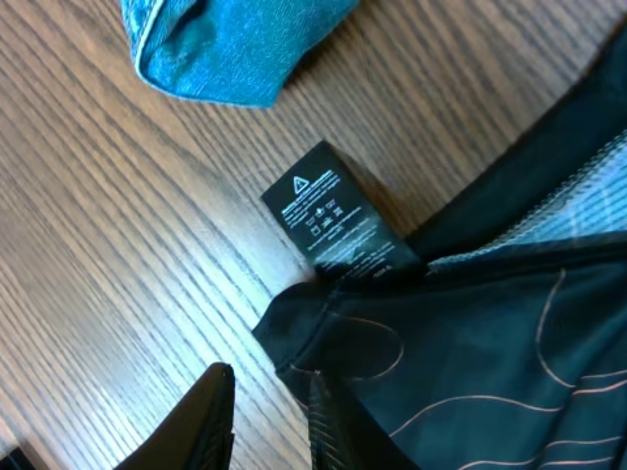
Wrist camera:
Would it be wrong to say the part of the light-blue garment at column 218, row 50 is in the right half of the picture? yes
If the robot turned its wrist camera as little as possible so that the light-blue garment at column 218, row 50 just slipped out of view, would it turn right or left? right
